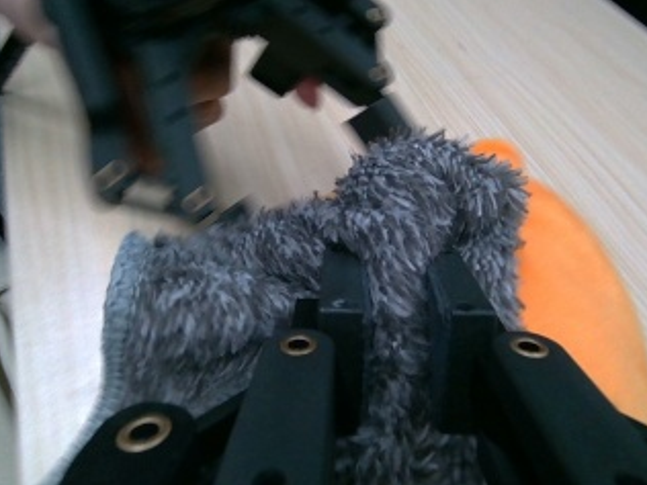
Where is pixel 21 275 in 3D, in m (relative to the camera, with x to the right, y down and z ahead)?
(-0.136, 0.015, 0.206)

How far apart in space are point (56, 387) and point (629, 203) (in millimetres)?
349

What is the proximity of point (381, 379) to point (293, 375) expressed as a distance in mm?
24

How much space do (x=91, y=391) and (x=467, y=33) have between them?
0.405m

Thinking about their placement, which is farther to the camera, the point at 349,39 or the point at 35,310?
the point at 35,310

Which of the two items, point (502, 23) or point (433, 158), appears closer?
point (433, 158)

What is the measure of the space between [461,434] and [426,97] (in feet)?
0.987

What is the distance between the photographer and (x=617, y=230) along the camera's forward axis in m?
0.279

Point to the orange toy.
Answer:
[576,293]

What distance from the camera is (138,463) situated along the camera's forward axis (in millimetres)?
53

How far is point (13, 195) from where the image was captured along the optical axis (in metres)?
0.230

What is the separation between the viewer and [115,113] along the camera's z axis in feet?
0.391

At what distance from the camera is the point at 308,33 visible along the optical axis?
0.144 meters

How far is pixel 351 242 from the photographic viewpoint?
0.084 m

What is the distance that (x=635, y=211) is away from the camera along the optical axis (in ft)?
0.961

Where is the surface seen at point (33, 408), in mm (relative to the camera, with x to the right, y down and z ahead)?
(-111, 64, 174)

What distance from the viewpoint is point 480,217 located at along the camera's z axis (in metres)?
0.092

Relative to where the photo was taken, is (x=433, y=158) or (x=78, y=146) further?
(x=78, y=146)
